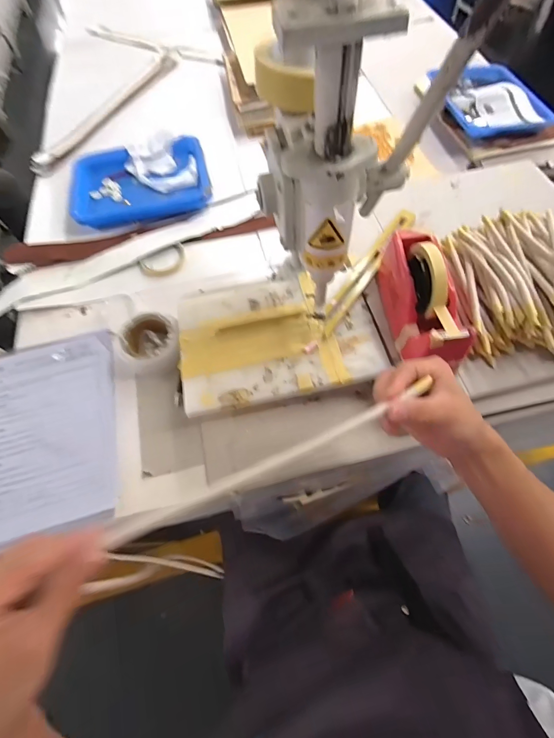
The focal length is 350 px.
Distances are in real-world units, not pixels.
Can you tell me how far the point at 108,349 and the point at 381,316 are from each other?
1.474 ft

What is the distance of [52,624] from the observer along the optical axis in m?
0.248

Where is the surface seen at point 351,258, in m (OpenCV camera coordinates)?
(0.129, -0.192, 0.599)

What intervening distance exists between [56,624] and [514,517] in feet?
1.335

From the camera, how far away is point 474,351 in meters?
0.488

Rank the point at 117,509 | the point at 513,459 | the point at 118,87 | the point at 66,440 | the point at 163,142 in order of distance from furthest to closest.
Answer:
the point at 118,87
the point at 163,142
the point at 66,440
the point at 117,509
the point at 513,459

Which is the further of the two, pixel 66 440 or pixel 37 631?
pixel 66 440

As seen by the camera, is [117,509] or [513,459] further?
[117,509]

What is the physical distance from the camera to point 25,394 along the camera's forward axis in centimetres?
57.6

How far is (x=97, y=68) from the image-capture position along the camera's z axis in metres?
0.955

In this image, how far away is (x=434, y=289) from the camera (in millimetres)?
433

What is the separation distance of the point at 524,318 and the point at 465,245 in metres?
0.143

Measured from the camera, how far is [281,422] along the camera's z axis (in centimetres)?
54.1

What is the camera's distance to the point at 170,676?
0.530 metres

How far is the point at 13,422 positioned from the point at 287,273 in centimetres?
48.6

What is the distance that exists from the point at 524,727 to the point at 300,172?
1.423 ft

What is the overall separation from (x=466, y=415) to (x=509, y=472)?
0.081 metres

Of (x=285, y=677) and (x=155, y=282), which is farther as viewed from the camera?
(x=155, y=282)

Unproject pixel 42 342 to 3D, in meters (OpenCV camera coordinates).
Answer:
(-0.405, -0.048, 0.625)

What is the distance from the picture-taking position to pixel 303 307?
0.549 metres

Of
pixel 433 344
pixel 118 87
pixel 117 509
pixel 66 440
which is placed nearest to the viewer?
pixel 433 344

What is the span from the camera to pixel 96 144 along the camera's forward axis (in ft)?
2.720

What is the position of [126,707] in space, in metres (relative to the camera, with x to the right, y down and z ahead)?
(-0.191, 0.431, 0.478)
